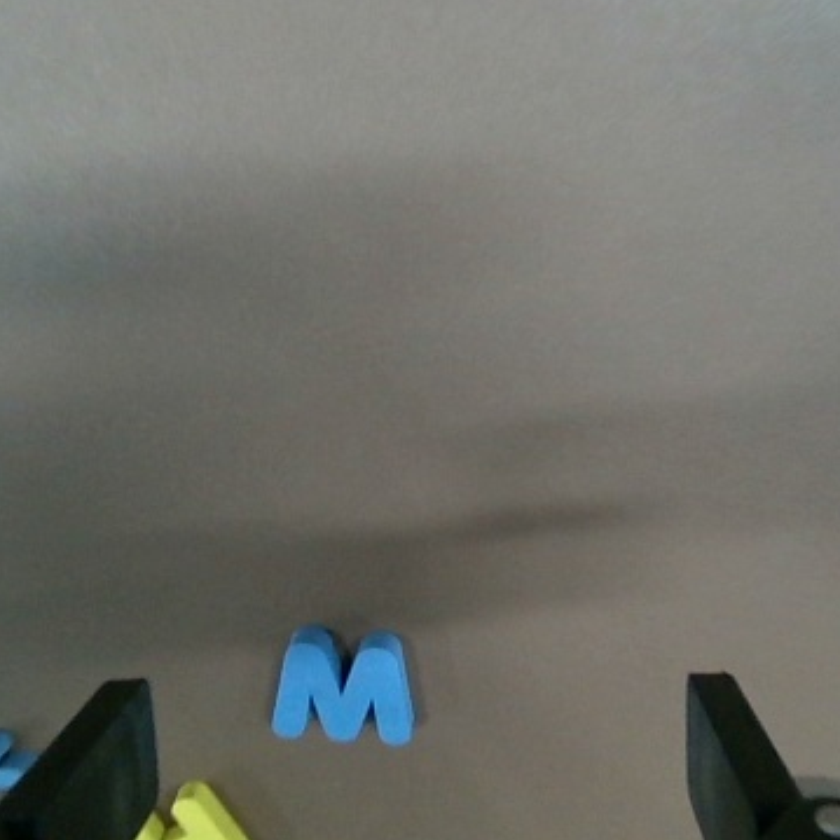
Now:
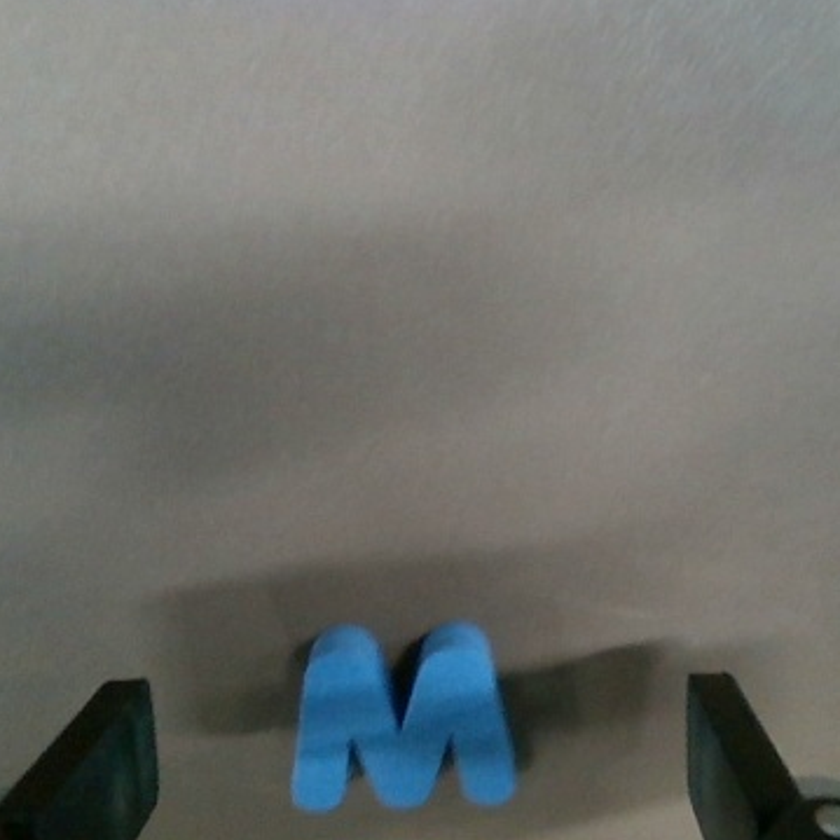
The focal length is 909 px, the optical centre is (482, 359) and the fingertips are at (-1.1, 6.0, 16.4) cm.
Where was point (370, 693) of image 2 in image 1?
[325, 671]
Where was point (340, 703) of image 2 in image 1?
[306, 673]
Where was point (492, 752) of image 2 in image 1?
[399, 713]
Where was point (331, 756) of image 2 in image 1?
[297, 705]
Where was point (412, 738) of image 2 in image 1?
[349, 700]
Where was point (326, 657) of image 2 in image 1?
[300, 645]
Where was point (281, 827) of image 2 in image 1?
[263, 742]
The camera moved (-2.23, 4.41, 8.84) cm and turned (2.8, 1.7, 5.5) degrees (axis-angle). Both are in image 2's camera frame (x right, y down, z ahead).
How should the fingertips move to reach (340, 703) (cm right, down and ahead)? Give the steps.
In image 1: (306, 673)
Lens distortion: small
Corrected for the turn = (306, 673) rotated by (-2.8, -1.7, -5.5) degrees = (308, 743)
Parallax in y = 743 − 703 = 40 px
Pixels from centre = 743 − 359 = 384 px
Depth = (focal length × move down − pixels from centre × move ahead) / parallax = (909 × 4.41 − 384 × 8.84) / 40 = (4008.69 − 3394.56) / 40 = 614.13 / 40 = 15.4 cm
Right of the camera = (x − centre x) × depth / focal length = (340 − 482) × 15.4 / 909 = -2.4 cm
Down from the camera = (y − centre y) × depth / focal length = (703 − 359) × 15.4 / 909 = 5.8 cm
Offset = (right, down, depth) − fingertips = (-2.4, 5.8, 15.4) − (-1.1, 6.0, 16.4) = (-1.3, -0.2, -1.0) cm
Would the fingertips close on that exact spot? yes
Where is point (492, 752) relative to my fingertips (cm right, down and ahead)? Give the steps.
In image 1: (399, 713)
Lens distortion: small
Corrected for the turn = (399, 713) rotated by (-2.8, -1.7, -5.5) degrees = (407, 774)
Parallax in x = 407 − 492 = -85 px
Pixels from centre = 407 − 482 = -75 px
Depth = (focal length × move right − pixels from centre × move ahead) / parallax = (909 × (-2.23) − (-75) × 8.84) / (-85) = (-2027.07 − (-663)) / (-85) = -1364.07 / (-85) = 16.0 cm
Right of the camera = (x − centre x) × depth / focal length = (492 − 482) × 16.0 / 909 = 0.2 cm
Down from the camera = (y − centre y) × depth / focal length = (752 − 359) × 16.0 / 909 = 6.9 cm
Offset = (right, down, depth) − fingertips = (0.2, 6.9, 16.0) − (-1.1, 6.0, 16.4) = (1.3, 0.9, -0.4) cm
Would the fingertips close on that exact spot? maybe
